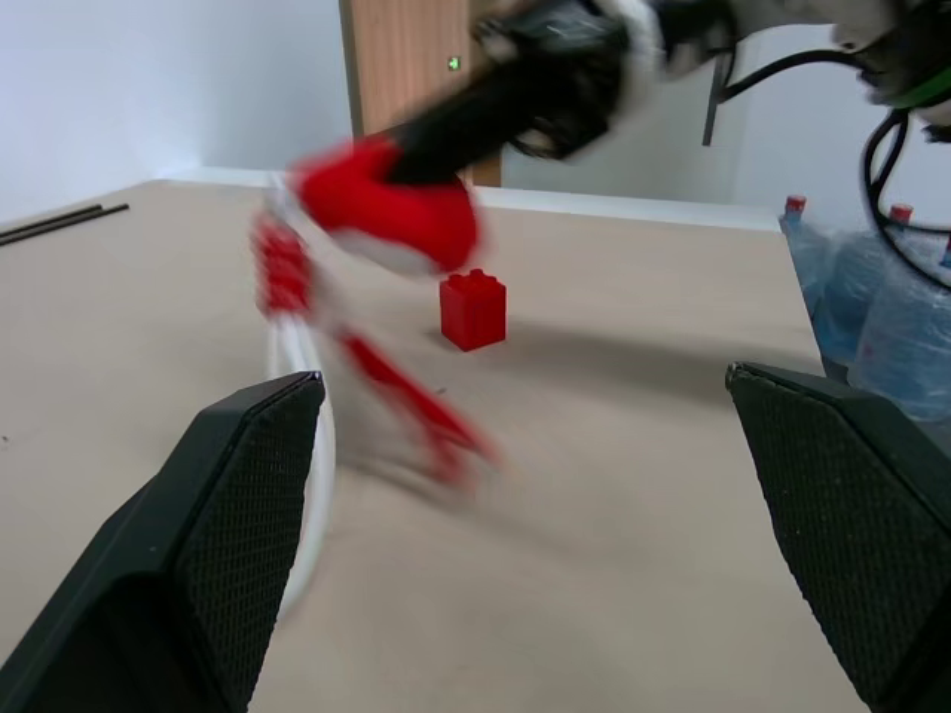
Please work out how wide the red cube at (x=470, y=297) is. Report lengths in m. The red cube at (x=470, y=297): about 0.040 metres.
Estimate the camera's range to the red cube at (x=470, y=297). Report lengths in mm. 350 millimetres from the camera.
